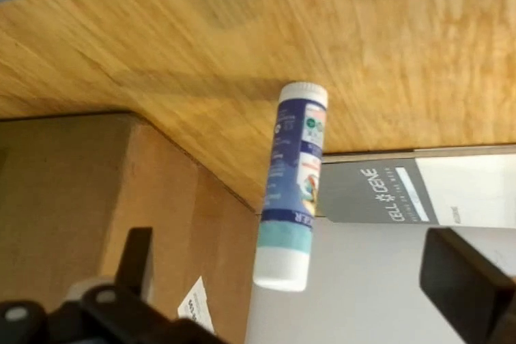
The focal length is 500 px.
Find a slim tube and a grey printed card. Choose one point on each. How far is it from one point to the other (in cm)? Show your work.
Slim tube: at (291, 185), depth ~ 21.2 cm
Grey printed card: at (369, 192), depth ~ 33.3 cm
Gap in the image plane ~ 7.6 cm
Depth gap = 33.3 - 21.2 = 12.1 cm
Total distance = sqrt(gap in the image plane**2 + depth gap**2) = sqrt(7.6**2 + 12.1**2) = 14.3 cm
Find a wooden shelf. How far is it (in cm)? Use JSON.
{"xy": [437, 38], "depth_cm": 18.2}
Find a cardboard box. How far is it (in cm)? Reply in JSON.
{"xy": [48, 202], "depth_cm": 28.7}
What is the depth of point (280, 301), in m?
0.43
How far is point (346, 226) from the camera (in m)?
0.43
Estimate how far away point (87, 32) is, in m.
0.22
